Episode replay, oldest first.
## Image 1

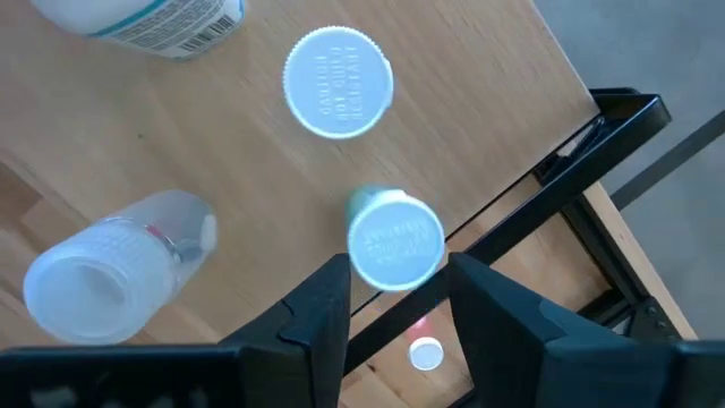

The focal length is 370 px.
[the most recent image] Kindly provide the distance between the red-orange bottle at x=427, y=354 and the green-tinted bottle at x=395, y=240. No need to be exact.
221 mm.
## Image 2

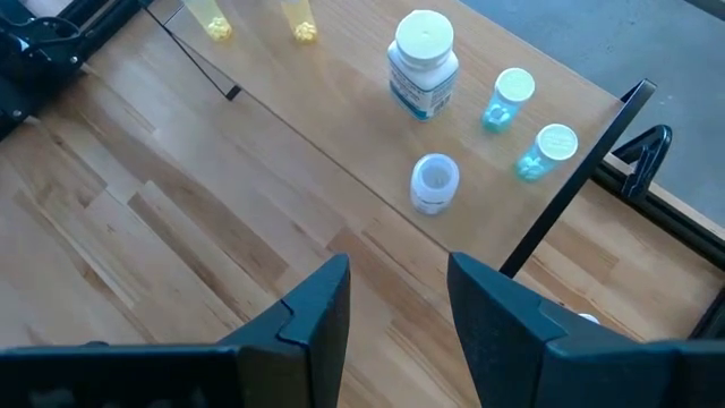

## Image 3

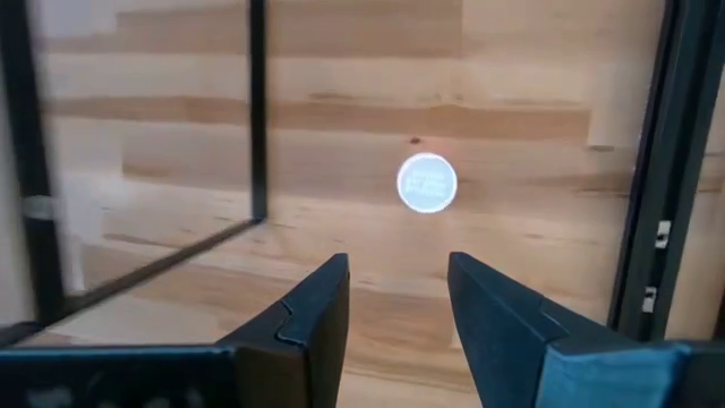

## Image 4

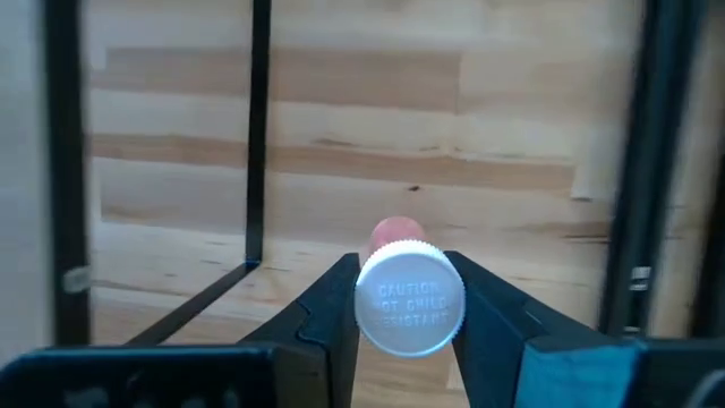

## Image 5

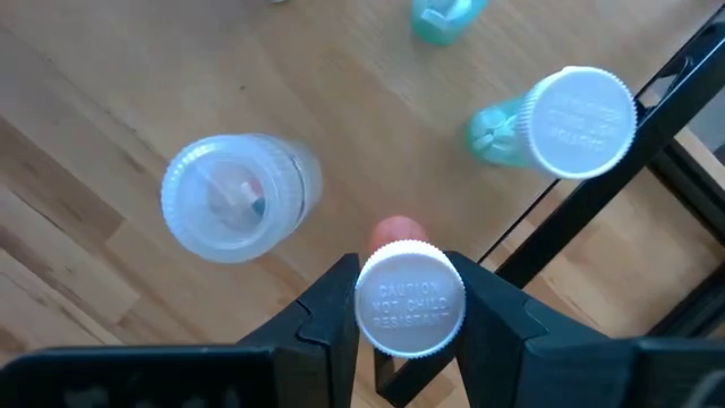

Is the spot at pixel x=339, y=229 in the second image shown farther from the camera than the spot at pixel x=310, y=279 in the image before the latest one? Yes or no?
Yes.
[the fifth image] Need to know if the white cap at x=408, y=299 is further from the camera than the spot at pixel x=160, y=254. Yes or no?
No.
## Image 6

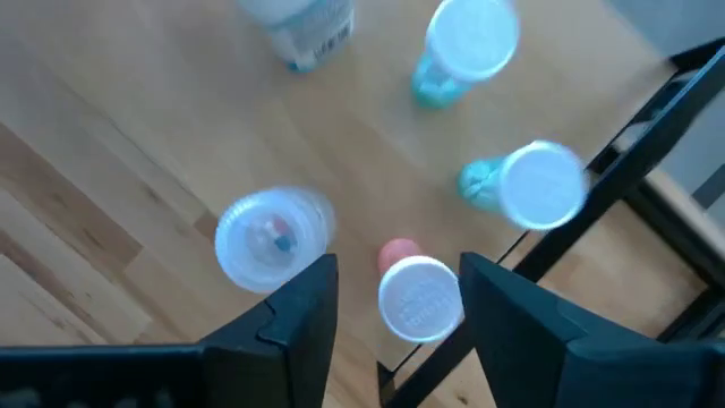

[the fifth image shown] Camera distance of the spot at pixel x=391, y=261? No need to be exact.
82 mm.
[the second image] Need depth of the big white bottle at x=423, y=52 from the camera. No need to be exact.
247 mm.
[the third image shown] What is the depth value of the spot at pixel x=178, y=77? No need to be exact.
251 mm.
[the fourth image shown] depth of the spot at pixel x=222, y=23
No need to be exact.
234 mm.
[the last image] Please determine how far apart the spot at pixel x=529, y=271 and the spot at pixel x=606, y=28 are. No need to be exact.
119 mm.
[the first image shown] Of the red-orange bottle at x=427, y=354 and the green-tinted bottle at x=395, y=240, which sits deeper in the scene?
The red-orange bottle.
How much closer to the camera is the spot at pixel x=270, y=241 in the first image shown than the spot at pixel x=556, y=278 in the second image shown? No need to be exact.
272 mm.
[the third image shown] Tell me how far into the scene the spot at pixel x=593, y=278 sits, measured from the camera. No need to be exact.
221 mm.
